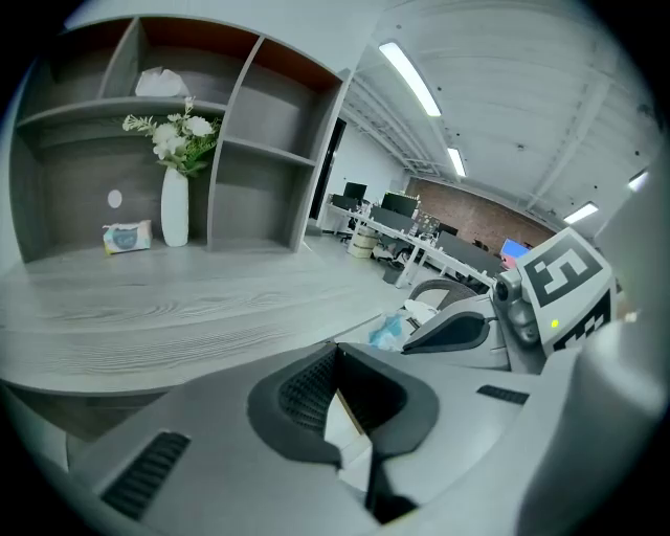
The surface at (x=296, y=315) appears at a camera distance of 26 centimeters.
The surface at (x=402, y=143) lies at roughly 304 centimeters from the camera.
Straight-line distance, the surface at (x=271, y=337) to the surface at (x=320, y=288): 17 centimeters.
